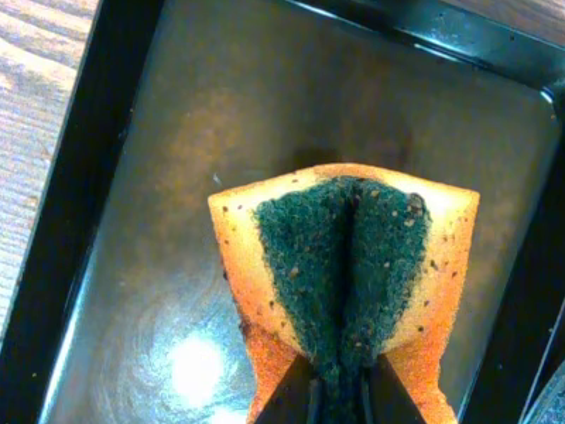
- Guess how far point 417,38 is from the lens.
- approximately 18.2 centimetres
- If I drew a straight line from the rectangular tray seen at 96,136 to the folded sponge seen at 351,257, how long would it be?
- approximately 12.5 centimetres
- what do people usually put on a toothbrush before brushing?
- toothpaste
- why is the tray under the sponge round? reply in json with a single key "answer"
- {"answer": "the tray isn't round, it has straight sides and looks rectangular"}
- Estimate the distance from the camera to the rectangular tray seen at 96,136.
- approximately 17.7 centimetres
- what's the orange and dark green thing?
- it's a sponge with a dark green scouring side.
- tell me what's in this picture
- a gripper is pinching a folded orange and green sponge over a dark rectangular tray on a wooden surface.
